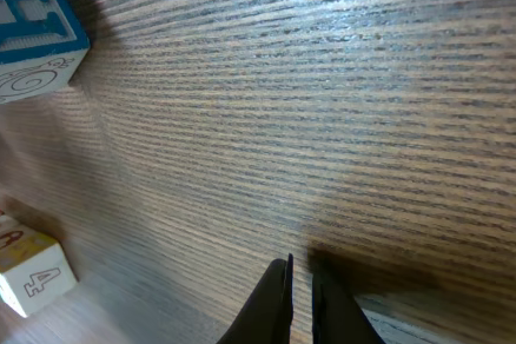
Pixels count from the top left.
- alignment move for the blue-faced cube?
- The alignment correction needed for the blue-faced cube in the end effector's frame is 7.9 centimeters to the left and 5.2 centimeters up.
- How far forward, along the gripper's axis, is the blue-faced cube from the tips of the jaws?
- Projected onto the approach axis, the distance from the fingertips to the blue-faced cube comes to 3.0 centimeters.
